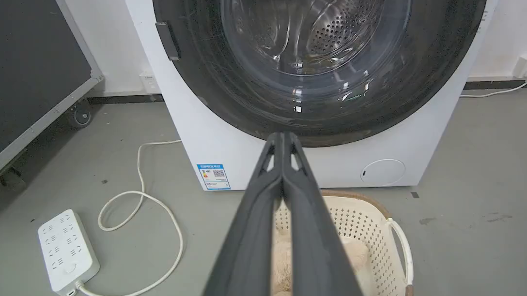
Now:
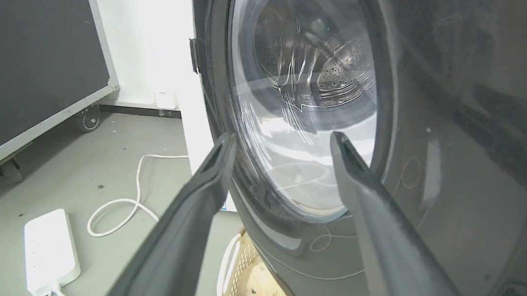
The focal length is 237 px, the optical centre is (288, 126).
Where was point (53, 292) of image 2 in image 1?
[77, 289]
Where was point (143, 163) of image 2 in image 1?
[142, 152]
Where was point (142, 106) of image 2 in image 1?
[131, 94]
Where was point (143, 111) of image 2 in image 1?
[133, 99]
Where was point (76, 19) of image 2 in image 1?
[40, 11]
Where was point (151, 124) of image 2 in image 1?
[144, 111]
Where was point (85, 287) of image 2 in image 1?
[107, 280]
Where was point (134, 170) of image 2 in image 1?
[134, 160]
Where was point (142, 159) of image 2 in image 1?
[141, 149]
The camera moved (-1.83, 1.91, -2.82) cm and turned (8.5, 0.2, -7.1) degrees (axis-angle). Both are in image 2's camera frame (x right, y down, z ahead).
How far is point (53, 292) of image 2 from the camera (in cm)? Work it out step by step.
In image 1: (77, 289)
Lens distortion: too large to triangulate
Estimated depth: about 48.7 cm
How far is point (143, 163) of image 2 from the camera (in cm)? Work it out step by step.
In image 1: (142, 152)
Lens distortion: small
Corrected for the turn = (142, 152) rotated by (-8.5, -0.2, 7.1) degrees = (133, 169)
Parallax in x = 133 - 143 = -10 px
Pixels from centre = 133 - 288 = -155 px
Depth = (focal length * move right - pixels from centre * move ahead) / parallax = (237 * (-1.83) - (-155) * (-2.82)) / (-10) = (-433.71 - 437.1) / (-10) = -870.81 / (-10) = 87.1 cm
